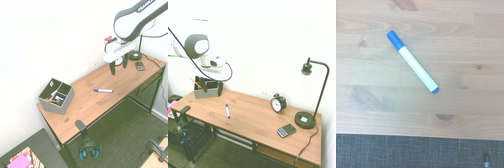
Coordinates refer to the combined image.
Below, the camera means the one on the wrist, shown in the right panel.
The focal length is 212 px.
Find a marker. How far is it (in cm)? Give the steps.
Pixel: (412, 62)
Opposite edges: (388, 32), (437, 92)
Apparent size = sqrt((437 - 388)^2 + (92 - 32)^2) = 77 px
Physical size: about 13.4 cm
Distance = focal length * physical size / apparent size = 212 * 13.4 / 77 = 36.9 cm
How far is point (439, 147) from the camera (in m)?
1.03
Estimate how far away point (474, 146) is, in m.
1.04
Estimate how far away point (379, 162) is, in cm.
103.1
